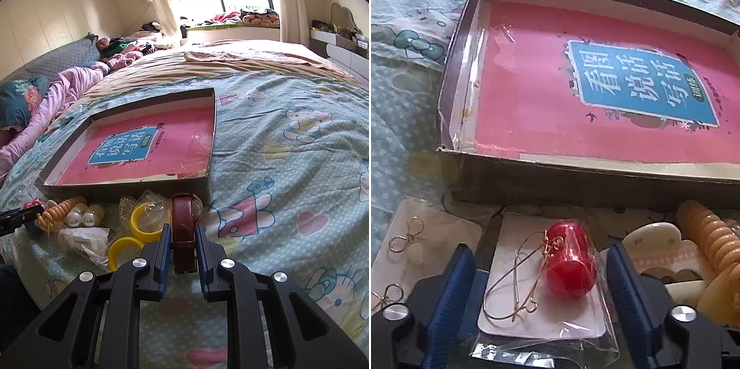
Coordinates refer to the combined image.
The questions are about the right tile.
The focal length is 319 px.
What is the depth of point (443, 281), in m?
0.09
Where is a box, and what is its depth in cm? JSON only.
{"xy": [456, 79], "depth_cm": 17.1}
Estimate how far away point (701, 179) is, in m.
0.14
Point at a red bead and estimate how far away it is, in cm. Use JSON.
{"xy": [570, 268], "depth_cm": 9.9}
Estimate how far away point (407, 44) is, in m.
0.21
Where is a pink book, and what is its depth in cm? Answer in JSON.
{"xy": [590, 95], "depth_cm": 21.4}
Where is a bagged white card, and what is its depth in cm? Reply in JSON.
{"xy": [569, 311], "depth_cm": 9.6}
